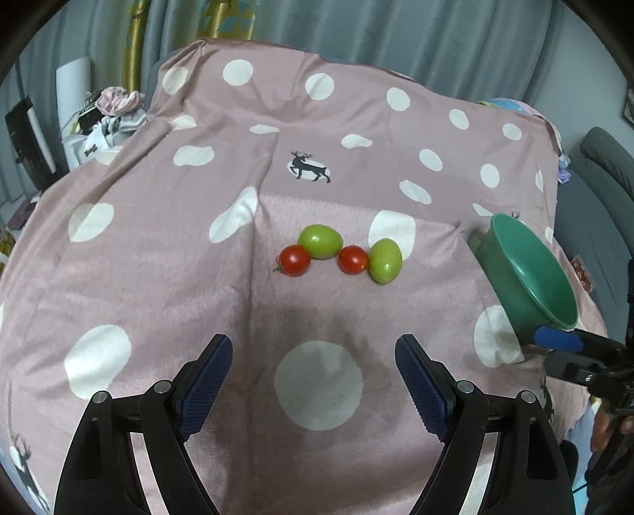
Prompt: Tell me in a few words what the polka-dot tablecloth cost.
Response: Can't tell from the photo.

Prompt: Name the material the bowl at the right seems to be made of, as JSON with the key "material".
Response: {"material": "plastic"}

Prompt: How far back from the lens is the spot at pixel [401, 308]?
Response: 22.8 cm

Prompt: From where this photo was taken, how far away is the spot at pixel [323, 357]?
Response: 18.0 cm

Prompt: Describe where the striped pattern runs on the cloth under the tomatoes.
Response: The cloth under the tomatoes isn't striped; it has white polka dots and some deer figures.

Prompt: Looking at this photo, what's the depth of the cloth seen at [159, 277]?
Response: 18.6 cm

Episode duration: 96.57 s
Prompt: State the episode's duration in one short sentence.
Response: The episode's duration is 96.57 s.

